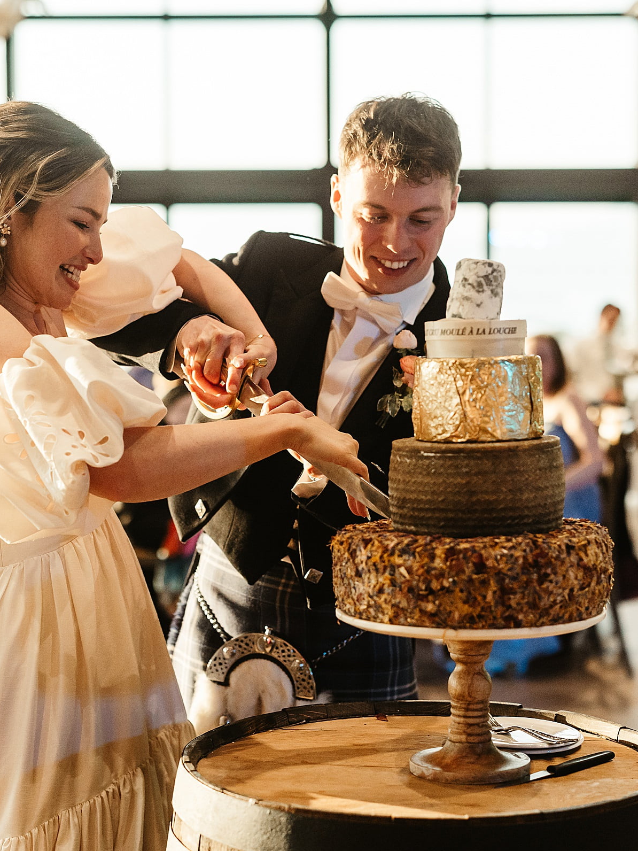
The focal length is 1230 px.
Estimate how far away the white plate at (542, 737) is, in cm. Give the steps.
Endpoints: (490, 729), (583, 740)
Actual span ≈ 11.2 cm
Span in pixels = √((583 − 490)² + (740 − 729)²) = 94 px
Depth = focal length × actual span / span in pixels = 1230 × 11.2 / 94 = 146.6 cm
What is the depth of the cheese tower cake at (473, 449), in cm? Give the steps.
Endpoints: (473, 261), (473, 638)
Actual span ≈ 39.1 cm
Span in pixels = 638 − 261 = 377 px
Depth = focal length × actual span / span in pixels = 1230 × 39.1 / 377 = 127.6 cm
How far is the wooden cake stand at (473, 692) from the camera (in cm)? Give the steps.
Endpoints: (336, 611), (604, 616)
Actual span ≈ 29.6 cm
Span in pixels = √((604 − 336)² + (616 − 611)²) = 268 px
Depth = focal length × actual span / span in pixels = 1230 × 29.6 / 268 = 135.9 cm
